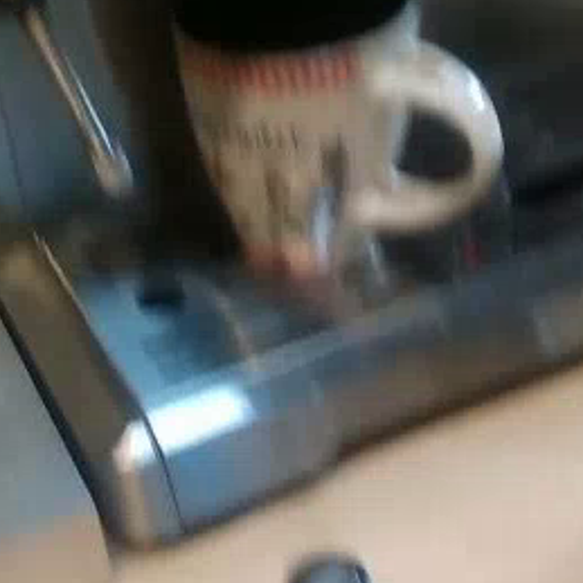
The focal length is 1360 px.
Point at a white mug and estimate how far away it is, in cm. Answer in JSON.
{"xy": [307, 66], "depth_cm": 42.8}
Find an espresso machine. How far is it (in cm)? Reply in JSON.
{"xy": [203, 383], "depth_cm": 47.5}
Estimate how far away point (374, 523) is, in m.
0.49
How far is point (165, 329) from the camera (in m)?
0.50
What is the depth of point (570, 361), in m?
0.53
